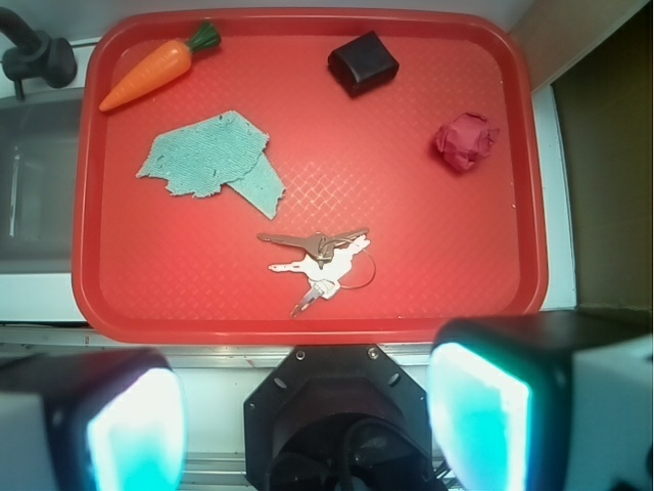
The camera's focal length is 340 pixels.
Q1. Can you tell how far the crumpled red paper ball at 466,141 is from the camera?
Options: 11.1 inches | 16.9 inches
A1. 11.1 inches

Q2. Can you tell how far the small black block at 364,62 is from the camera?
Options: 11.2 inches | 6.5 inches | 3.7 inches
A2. 11.2 inches

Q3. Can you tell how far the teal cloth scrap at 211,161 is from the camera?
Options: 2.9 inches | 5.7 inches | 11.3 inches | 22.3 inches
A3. 11.3 inches

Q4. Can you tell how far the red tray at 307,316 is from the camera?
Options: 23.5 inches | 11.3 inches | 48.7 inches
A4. 11.3 inches

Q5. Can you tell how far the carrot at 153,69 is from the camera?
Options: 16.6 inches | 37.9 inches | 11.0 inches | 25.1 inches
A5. 11.0 inches

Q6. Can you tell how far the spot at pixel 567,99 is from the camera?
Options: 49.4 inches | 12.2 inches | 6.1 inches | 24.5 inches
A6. 12.2 inches

